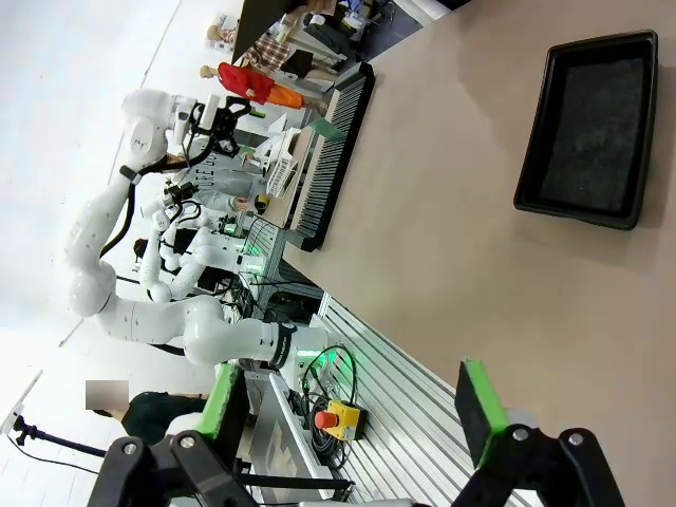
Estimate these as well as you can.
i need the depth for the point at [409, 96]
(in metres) 0.673 m.
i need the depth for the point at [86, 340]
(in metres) 4.200 m.
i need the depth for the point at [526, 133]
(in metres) 0.384 m.
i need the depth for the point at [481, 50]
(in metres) 0.492 m.
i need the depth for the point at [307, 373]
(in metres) 1.004 m.
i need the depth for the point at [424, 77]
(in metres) 0.638 m.
